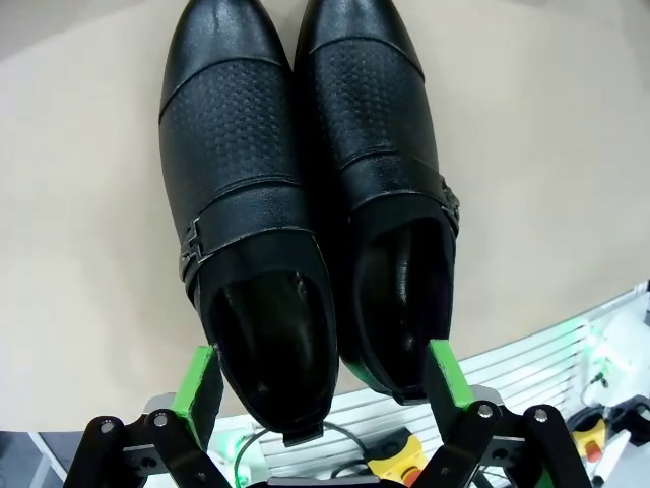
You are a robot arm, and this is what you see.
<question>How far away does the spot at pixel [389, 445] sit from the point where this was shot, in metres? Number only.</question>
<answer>0.486</answer>
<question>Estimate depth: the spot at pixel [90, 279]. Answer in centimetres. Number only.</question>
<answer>23.2</answer>
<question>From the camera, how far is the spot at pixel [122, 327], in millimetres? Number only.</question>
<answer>247</answer>
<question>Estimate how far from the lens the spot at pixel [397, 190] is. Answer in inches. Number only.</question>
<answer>6.5</answer>
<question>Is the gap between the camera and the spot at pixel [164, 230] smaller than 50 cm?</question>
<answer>yep</answer>
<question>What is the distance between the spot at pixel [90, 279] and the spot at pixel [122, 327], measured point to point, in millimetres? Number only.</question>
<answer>44</answer>
